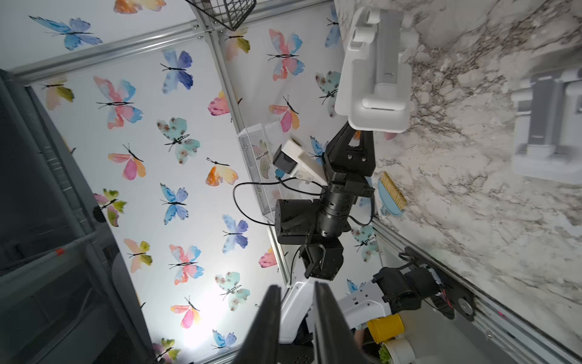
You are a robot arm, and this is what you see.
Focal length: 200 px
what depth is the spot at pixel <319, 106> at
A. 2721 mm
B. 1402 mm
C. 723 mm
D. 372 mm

C

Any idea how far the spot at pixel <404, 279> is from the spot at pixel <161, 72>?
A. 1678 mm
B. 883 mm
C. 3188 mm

B

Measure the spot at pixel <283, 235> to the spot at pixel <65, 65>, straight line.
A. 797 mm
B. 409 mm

A

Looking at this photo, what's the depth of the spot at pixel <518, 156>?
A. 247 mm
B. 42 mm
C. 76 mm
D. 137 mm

A

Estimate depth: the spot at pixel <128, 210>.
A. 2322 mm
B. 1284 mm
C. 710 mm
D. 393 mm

C

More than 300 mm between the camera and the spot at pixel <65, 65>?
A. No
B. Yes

B

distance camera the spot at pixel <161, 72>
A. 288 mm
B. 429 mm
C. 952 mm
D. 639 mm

D

